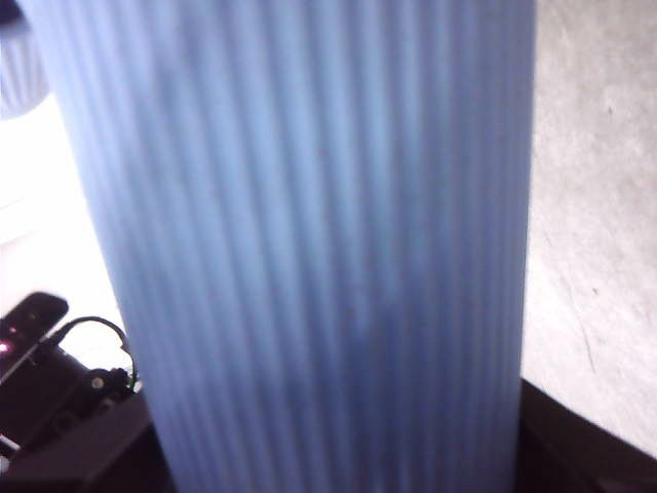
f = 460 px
Operator: is the surface at (144, 320) further away than 0.1 m from cam
True or false?
Robot: False.
Operator: is the surface at (305, 328) further away than 0.03 m from cam
True or false?
Robot: True.
Operator: is the surface at (604, 244) further away than 0.4 m from cam
True or false?
Robot: False.
